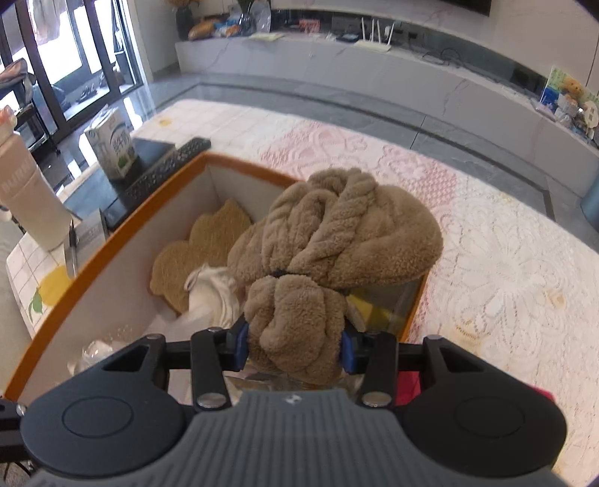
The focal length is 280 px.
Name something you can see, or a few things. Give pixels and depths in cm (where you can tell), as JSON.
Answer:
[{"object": "white cloth", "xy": [213, 292], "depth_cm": 20.7}, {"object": "white bottle", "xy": [30, 195]}, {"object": "black remote", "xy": [169, 169], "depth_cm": 39.1}, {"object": "milk carton", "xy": [112, 146], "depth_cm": 34.9}, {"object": "tan biscuit-shaped cushion", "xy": [210, 240], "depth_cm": 23.9}, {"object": "brown fluffy plush", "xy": [337, 240], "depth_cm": 11.4}]

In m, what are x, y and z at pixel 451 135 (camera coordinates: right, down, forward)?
(0.800, -0.602, 1.194)

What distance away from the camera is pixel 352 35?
1278mm

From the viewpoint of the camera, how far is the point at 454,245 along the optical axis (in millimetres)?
303

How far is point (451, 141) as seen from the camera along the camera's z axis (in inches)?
45.68

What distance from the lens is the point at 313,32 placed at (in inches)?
56.47

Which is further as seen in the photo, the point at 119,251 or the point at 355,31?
the point at 355,31

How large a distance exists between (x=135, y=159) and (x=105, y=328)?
13.33 inches

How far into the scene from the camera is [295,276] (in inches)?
4.45

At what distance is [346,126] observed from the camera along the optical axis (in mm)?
1224

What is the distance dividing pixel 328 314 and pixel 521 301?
0.30 meters

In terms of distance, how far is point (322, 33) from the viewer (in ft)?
4.61

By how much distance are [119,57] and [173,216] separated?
2.88 metres

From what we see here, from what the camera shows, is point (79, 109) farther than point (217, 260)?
Yes

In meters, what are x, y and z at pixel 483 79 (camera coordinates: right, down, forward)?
(1.005, -0.923, 1.034)

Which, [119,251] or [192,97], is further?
[192,97]

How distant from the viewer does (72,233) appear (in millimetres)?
302

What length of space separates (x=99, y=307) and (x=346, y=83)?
65.92 inches
